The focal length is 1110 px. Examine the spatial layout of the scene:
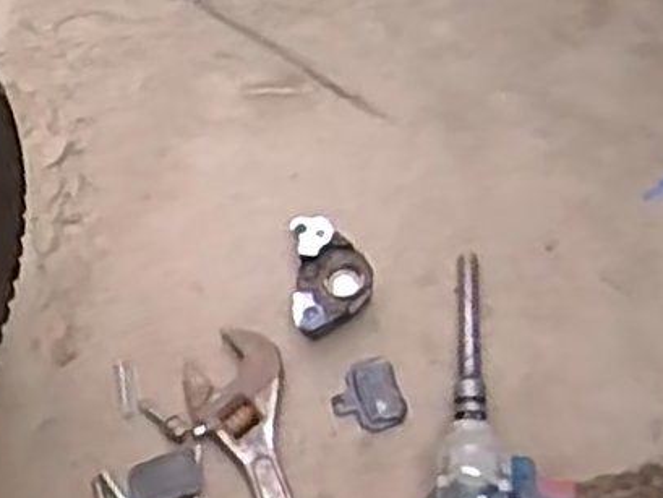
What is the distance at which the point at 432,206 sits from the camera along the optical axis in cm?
85.0

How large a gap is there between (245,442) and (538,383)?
0.213 m

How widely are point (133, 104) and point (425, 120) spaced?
233mm

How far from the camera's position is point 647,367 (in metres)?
0.797

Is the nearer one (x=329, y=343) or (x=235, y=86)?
(x=329, y=343)

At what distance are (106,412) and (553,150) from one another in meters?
0.389

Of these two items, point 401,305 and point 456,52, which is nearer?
point 401,305

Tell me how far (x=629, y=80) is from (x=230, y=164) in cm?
32.9

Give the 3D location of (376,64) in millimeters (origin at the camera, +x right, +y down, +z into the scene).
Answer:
(37, -150, 900)

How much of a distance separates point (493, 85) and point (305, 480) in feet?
1.140

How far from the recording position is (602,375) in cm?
79.6

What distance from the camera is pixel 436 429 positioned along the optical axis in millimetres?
769

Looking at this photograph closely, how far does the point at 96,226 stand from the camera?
84.8 cm

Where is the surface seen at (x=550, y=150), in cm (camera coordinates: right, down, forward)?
(16.9, -7.7, 86.1)

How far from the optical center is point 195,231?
2.751 feet

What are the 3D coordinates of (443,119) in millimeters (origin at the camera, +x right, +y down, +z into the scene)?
(88, -102, 878)

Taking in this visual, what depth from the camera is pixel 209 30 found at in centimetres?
91.9

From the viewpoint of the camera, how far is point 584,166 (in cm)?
85.4

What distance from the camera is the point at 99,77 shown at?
905 millimetres

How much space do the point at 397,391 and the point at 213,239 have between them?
0.588 feet

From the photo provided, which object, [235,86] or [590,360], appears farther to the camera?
[235,86]
